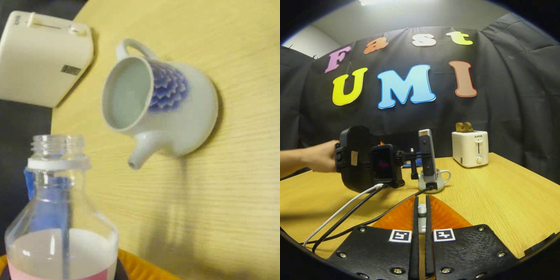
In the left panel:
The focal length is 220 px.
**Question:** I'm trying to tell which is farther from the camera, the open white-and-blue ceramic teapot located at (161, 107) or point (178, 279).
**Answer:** the open white-and-blue ceramic teapot located at (161, 107)

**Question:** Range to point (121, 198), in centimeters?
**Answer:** 26.0 centimeters

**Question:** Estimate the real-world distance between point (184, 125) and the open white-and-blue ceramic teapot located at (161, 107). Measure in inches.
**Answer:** 1.0 inches

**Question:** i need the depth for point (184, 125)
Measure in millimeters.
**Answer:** 155 millimeters

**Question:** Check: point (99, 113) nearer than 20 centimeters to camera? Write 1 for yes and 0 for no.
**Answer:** 0

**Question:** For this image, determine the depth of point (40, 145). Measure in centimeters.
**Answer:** 9.1 centimeters

